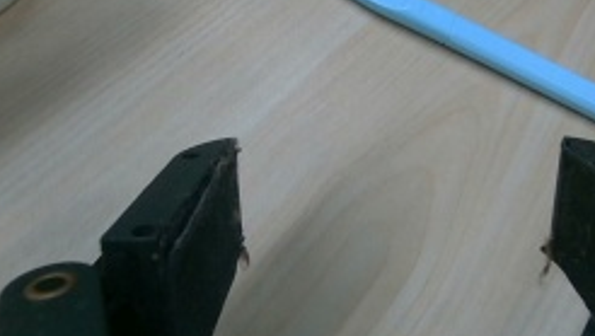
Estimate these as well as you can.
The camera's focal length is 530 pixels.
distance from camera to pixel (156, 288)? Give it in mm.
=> 69 mm
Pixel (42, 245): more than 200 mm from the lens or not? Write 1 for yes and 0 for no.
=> 0
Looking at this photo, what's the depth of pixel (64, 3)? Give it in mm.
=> 163 mm
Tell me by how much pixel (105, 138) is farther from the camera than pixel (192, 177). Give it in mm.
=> 63 mm
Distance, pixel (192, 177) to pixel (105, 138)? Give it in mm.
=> 72 mm
